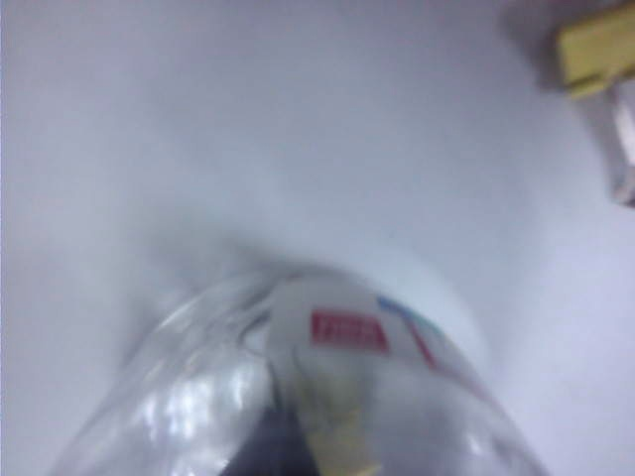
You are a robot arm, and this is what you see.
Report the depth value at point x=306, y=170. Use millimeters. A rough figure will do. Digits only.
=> 104
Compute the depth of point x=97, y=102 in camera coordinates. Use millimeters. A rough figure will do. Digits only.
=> 97
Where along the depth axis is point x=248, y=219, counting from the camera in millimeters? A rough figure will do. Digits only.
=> 106
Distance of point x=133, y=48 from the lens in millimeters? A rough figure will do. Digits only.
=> 94
